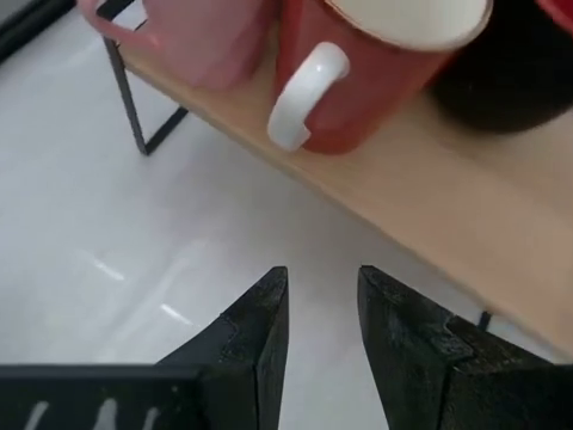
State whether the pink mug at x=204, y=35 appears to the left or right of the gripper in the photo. left
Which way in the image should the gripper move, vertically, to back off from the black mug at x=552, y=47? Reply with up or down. down
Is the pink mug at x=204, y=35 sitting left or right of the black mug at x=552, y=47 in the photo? left
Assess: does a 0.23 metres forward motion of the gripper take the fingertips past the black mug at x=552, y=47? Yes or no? yes
